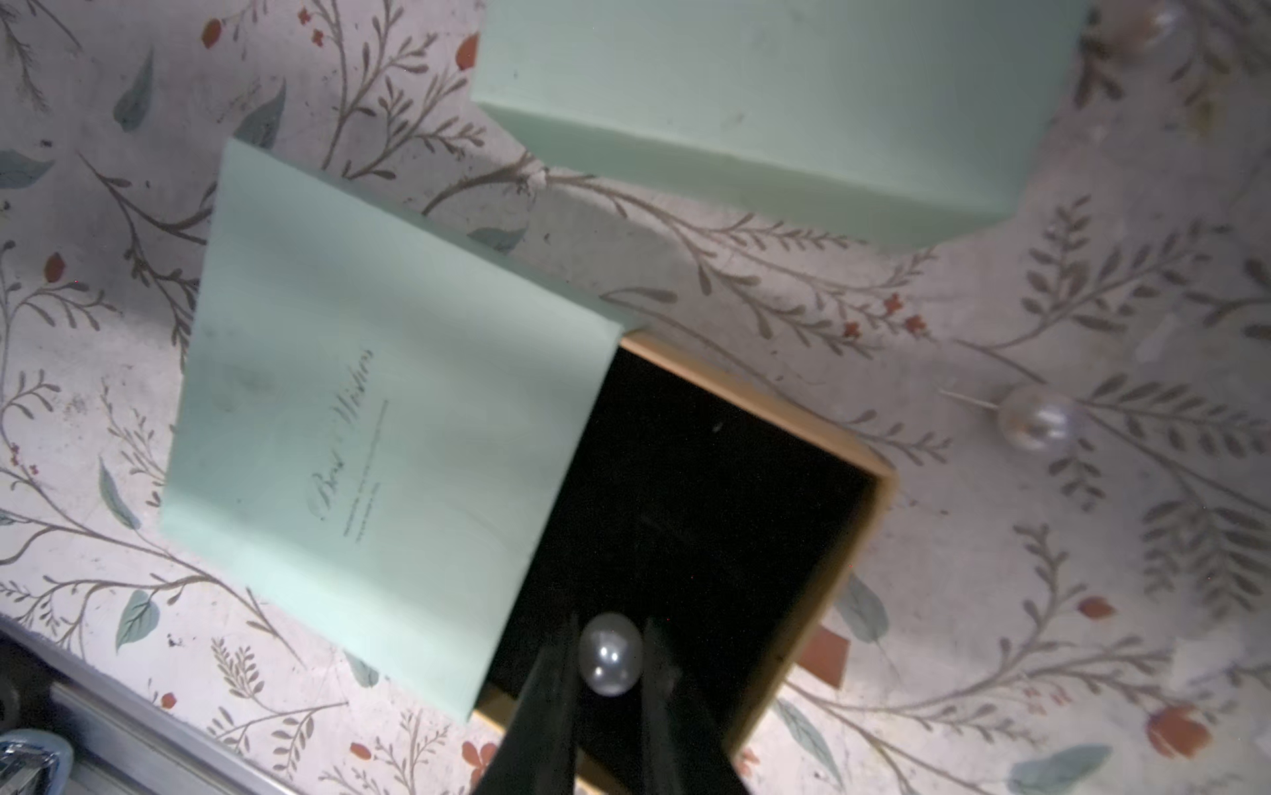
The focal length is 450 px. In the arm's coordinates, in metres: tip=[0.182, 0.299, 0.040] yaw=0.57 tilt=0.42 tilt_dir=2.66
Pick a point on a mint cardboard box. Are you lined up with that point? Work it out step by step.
Mint cardboard box: pixel (384, 385)
Where the gripper would land: (642, 572)
Offset right in the image ≈ -0.049 m
Offset up in the image ≈ 0.051 m
Image right, in the arm's axes = (cos(yaw), sin(yaw)) = (cos(0.57), sin(0.57)) = (0.842, 0.540)
Image up, in the arm's axes = (-sin(yaw), cos(yaw)) = (-0.540, 0.842)
Move = offset right × image right + offset up × image up = -0.049 × (0.842, 0.540) + 0.051 × (-0.540, 0.842) = (-0.069, 0.016) m
Goal = tip + move = (0.182, 0.299) + (-0.069, 0.016) = (0.113, 0.315) m
Length of the move = √((-0.069)² + 0.016²) = 0.071 m
Lined up (within 0.02 m)? 0.071 ≥ 0.02, so no
